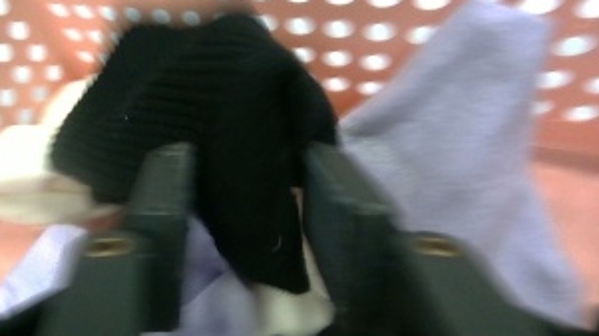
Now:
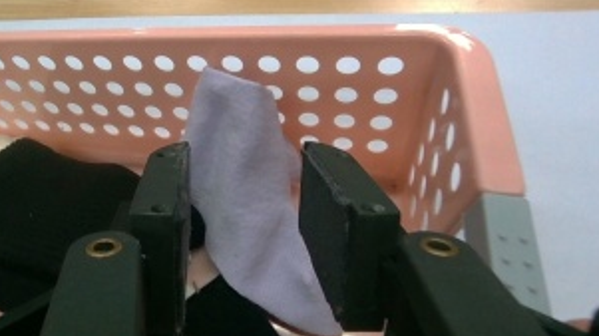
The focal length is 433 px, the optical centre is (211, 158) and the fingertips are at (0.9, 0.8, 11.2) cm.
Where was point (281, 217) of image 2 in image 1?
[514, 195]
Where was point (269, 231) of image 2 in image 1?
[504, 212]
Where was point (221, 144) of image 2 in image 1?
[460, 99]
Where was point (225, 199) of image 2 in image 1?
[458, 170]
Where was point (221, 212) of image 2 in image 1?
[442, 185]
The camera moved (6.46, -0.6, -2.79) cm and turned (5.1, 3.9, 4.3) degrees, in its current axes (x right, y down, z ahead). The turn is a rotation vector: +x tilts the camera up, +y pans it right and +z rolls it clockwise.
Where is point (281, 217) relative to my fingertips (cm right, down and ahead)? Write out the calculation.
In image 1: (514, 195)
Lens distortion: small
With the camera's turn undone = (514, 195) rotated by (-5.1, -3.9, -4.3) degrees = (478, 211)
Disparity in x = 478 - 281 = 197 px
Pixels from centre = 478 - 211 = 267 px
Depth = (focal length * move right - pixels from centre * move ahead) / disparity = (433 * 6.46 - 267 * (-2.79)) / 197 = (2797.18 - (-744.93)) / 197 = 3542.11 / 197 = 18.0 cm
Right of the camera = (x - centre x) * depth / focal length = (281 - 211) * 18.0 / 433 = 2.9 cm
Down from the camera = (y - centre y) * depth / focal length = (217 - 158) * 18.0 / 433 = 2.5 cm
From the fingertips = (right, down, depth) - fingertips = (2.9, 2.5, 18.0) - (0.9, 0.8, 11.2) = (2.0, 1.7, 6.8) cm
If I closed now, would that point be between the fingertips? no
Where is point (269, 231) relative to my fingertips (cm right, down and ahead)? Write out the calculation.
In image 1: (504, 212)
Lens distortion: small
With the camera's turn undone = (504, 212) rotated by (-5.1, -3.9, -4.3) degrees = (471, 228)
Disparity in x = 471 - 269 = 202 px
Pixels from centre = 471 - 211 = 260 px
Depth = (focal length * move right - pixels from centre * move ahead) / disparity = (433 * 6.46 - 260 * (-2.79)) / 202 = (2797.18 - (-725.4)) / 202 = 3522.58 / 202 = 17.4 cm
Right of the camera = (x - centre x) * depth / focal length = (269 - 211) * 17.4 / 433 = 2.3 cm
Down from the camera = (y - centre y) * depth / focal length = (231 - 158) * 17.4 / 433 = 2.9 cm
From the fingertips = (right, down, depth) - fingertips = (2.3, 2.9, 17.4) - (0.9, 0.8, 11.2) = (1.4, 2.1, 6.2) cm
If I closed now, would that point be between the fingertips? no
